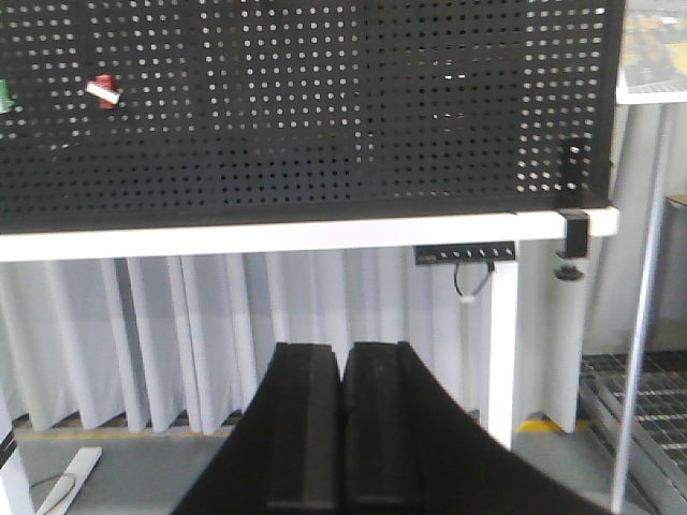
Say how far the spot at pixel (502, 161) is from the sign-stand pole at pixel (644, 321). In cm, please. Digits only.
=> 54.9
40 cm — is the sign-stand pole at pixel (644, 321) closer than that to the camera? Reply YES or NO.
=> NO
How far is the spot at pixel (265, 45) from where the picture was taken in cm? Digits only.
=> 64.0
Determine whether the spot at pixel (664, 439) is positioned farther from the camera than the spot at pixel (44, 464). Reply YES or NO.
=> NO
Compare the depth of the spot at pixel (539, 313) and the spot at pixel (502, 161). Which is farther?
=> spot at pixel (539, 313)
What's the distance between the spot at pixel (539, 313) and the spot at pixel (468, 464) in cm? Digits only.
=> 151.0
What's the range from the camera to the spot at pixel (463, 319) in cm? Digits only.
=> 147.9
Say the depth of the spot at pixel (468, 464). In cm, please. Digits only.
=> 7.2
